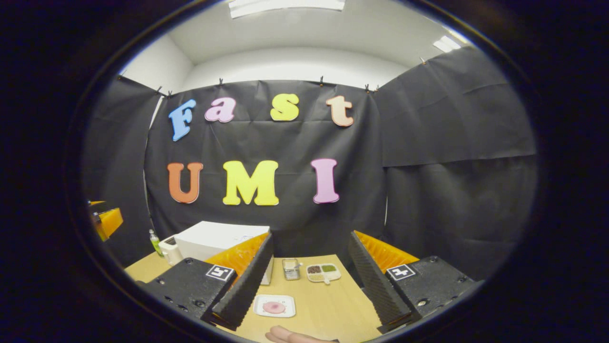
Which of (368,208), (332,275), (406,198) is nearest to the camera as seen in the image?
(332,275)

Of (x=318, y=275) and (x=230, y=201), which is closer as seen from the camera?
(x=318, y=275)

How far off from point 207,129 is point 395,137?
1305 millimetres

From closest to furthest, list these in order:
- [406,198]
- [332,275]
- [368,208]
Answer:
[332,275] → [406,198] → [368,208]

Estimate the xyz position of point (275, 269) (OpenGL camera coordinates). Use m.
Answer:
(-0.163, -0.579, -0.668)

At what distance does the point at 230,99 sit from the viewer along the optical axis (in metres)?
0.900

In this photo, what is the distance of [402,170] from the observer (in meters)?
0.822

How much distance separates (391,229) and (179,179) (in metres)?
1.532

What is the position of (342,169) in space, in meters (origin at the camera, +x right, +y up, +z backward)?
(0.238, 0.042, -0.964)

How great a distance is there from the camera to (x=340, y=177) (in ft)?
3.173

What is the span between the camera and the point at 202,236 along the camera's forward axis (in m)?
0.550

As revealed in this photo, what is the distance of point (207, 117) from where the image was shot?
0.881 m

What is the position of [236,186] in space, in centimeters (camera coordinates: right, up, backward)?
(-44.5, -8.3, -91.2)

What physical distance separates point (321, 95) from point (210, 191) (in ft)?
3.605

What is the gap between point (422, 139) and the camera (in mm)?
660

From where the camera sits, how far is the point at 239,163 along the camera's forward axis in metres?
0.921

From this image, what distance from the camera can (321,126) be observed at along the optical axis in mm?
963

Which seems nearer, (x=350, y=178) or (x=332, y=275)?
(x=332, y=275)

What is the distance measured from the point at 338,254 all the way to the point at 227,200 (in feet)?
2.880

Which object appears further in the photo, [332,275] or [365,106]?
[365,106]

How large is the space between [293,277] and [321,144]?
0.893m

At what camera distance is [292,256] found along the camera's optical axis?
90.8 centimetres

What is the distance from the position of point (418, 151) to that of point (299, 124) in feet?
2.528
